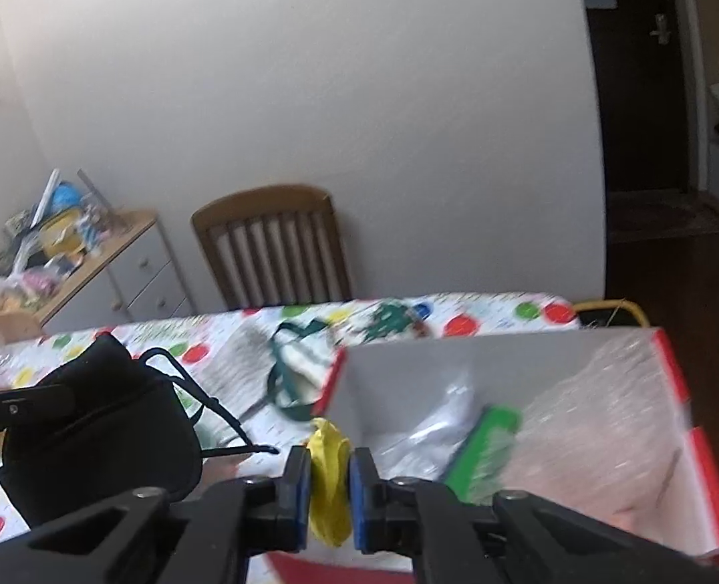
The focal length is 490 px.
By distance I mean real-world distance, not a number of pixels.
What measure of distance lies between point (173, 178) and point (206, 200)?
124 mm

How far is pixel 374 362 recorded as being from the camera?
43.2cm

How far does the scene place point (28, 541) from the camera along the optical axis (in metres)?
0.058

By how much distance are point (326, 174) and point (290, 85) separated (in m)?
0.259

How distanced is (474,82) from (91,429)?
118.3cm

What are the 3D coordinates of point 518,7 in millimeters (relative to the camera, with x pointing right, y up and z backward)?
(393, 705, -1034)

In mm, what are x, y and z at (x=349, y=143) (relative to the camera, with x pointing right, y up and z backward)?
(-22, 388, -1267)

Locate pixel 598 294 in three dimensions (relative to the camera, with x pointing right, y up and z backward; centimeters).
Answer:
(71.8, 0.6, -137.7)

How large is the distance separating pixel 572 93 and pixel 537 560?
1.299 m

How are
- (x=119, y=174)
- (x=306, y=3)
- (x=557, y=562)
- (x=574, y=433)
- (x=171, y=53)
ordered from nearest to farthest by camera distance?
(x=557, y=562), (x=574, y=433), (x=306, y=3), (x=171, y=53), (x=119, y=174)

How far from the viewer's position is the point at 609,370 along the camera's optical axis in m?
0.362

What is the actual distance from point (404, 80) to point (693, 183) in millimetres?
2363

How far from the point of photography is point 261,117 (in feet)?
4.117

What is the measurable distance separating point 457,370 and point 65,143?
1462 millimetres

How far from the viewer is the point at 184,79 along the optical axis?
1.217 metres

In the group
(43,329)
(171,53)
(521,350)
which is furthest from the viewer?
(171,53)

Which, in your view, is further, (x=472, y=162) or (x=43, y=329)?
(x=472, y=162)

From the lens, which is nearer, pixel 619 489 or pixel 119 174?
pixel 619 489

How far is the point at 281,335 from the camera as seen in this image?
0.577 meters

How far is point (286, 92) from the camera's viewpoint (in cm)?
121.7

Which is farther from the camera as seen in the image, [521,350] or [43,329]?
[43,329]

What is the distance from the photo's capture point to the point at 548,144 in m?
1.196

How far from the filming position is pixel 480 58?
1.115 m
